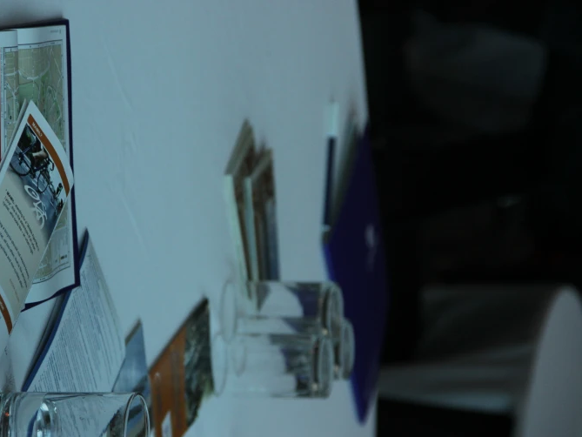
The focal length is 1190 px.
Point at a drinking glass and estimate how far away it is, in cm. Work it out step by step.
Position in the image: (281, 366)
Edges: (232, 365), (333, 366)
Size in pixels = sqrt((333 - 232)^2 + (366 - 365)^2) = 101 px
True size: about 9.2 cm
Distance from the camera = focal length * true size / size in pixels = 1190 * 9.2 / 101 = 108.4 cm
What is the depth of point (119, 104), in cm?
86.4
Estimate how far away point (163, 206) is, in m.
0.940
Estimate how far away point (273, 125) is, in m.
1.213
